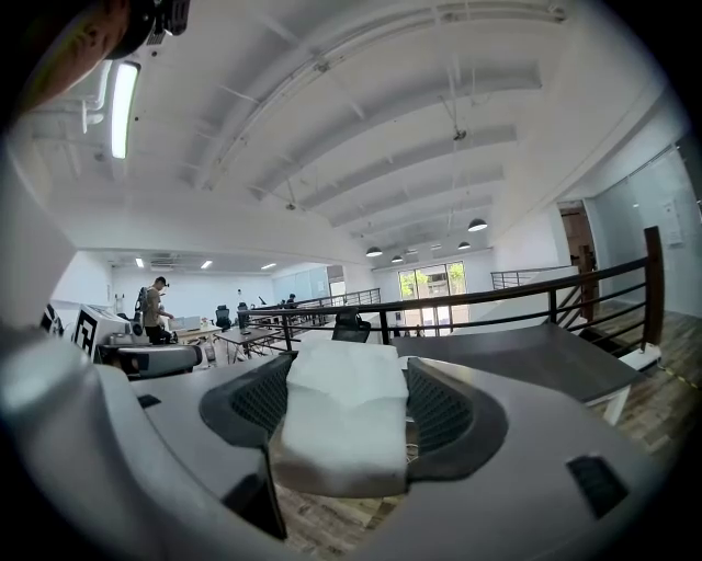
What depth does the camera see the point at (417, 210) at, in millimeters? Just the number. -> 5454
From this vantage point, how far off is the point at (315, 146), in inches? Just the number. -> 98.5
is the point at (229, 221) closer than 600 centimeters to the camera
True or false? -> true
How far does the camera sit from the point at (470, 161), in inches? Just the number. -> 117.0
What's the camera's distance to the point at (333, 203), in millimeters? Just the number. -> 4783
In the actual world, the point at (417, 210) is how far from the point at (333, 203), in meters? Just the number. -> 2.969
